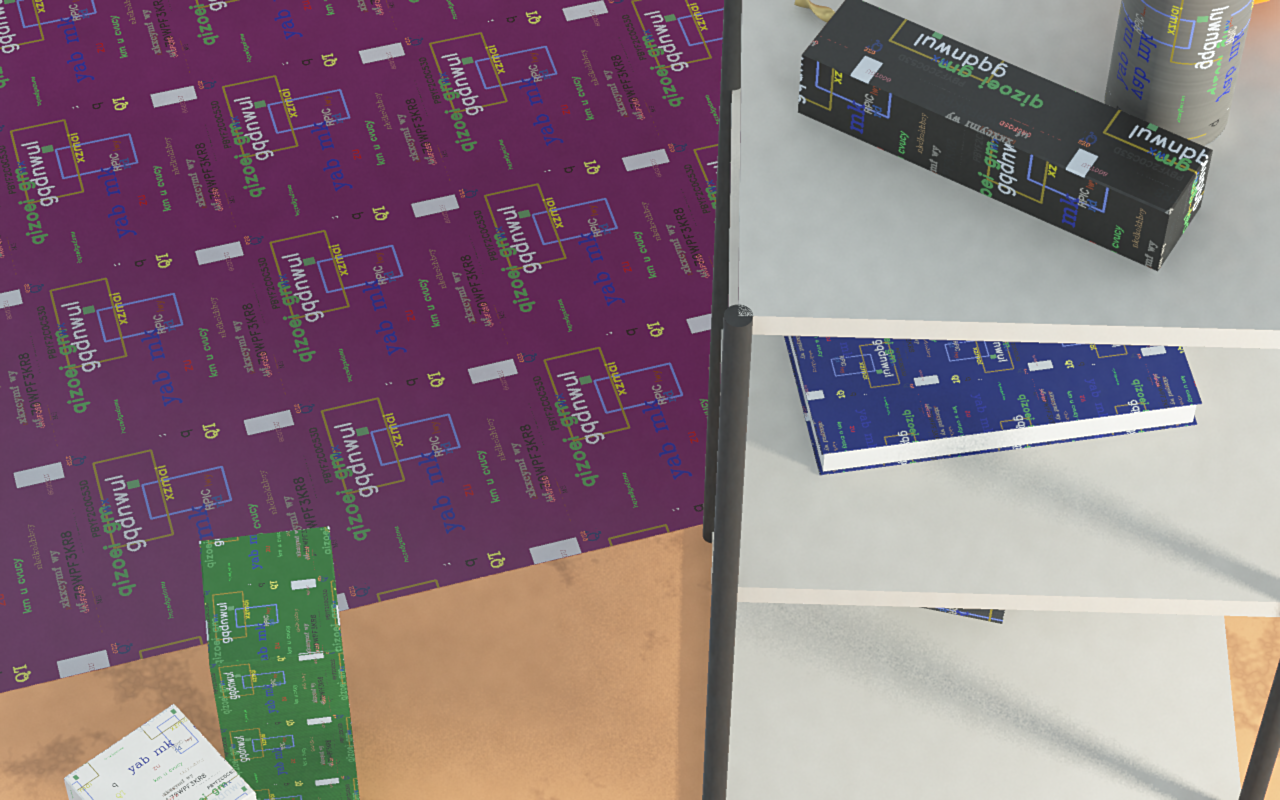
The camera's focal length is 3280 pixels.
Compared with the surface at (393, 195), is the box at (1004, 132) closer to the camera? Yes or no? -> Yes.
What is the distance between the camera and the surface at (276, 706)? No need to be exact. Write numbers in words. -> One hundred seventy-four centimetres.
The surface at (415, 163) is less than 500 centimetres from camera, true? Yes or no? -> Yes.
Camera-wise, the surface at (354, 768) or the surface at (610, 70), which is closer? -> The surface at (354, 768).
Which would the camera see as farther away: the surface at (268, 390) or the surface at (256, 735)? -> The surface at (268, 390).
Estimate, in the real 3D scene, the distance from the surface at (256, 735) to the box at (1004, 132). No need to be exact. Write numbers in words. -> Sixty-two centimetres.
